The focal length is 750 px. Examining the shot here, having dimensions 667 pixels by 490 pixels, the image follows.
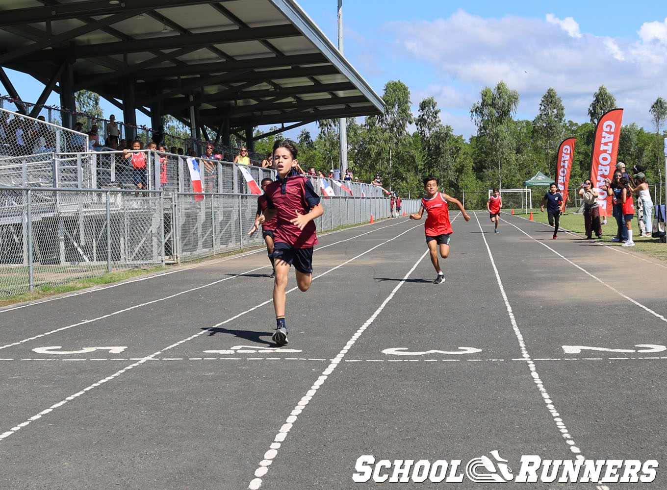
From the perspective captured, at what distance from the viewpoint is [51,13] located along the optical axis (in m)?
21.3

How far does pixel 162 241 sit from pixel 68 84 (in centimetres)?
1208

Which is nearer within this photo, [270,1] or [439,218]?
[439,218]

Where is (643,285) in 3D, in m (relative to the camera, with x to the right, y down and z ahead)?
(5.10, 0.67, 12.41)

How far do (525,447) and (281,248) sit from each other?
390cm

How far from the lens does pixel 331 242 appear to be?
87.5ft

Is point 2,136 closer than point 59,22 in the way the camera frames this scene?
Yes

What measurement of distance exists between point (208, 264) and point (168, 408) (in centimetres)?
1300

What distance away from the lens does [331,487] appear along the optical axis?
3906mm

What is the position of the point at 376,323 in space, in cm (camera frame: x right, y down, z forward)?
(53, 96, 927)

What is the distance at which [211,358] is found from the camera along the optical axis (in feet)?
23.9

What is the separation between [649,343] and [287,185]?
4026mm

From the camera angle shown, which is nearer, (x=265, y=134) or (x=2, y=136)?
(x=2, y=136)

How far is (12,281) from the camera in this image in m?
13.9

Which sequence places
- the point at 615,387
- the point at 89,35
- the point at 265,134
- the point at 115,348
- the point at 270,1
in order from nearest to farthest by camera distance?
1. the point at 615,387
2. the point at 115,348
3. the point at 270,1
4. the point at 89,35
5. the point at 265,134

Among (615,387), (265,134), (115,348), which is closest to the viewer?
(615,387)

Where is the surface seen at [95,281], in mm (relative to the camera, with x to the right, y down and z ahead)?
(-4641, 712, 14688)

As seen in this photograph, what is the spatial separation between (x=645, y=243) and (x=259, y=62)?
53.2ft

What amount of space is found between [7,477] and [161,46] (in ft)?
76.7

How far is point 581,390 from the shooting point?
5.81 meters

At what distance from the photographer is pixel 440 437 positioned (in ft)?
15.4

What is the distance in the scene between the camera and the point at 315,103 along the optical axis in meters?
40.3

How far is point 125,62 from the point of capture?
28922 millimetres
